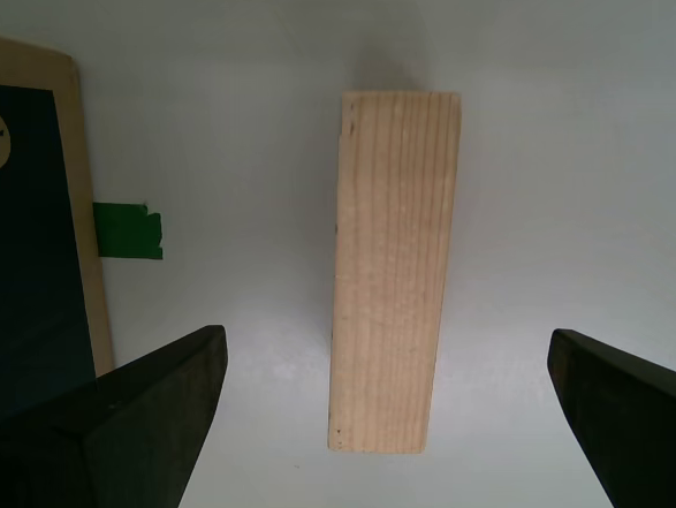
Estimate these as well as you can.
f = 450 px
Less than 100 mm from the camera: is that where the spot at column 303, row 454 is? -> no
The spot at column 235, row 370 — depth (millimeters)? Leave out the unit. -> 225
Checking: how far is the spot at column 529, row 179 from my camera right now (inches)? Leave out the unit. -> 7.5
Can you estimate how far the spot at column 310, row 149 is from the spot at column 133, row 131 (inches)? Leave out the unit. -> 3.0
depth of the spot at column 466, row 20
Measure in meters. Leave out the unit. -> 0.175
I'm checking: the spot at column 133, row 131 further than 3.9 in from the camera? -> yes
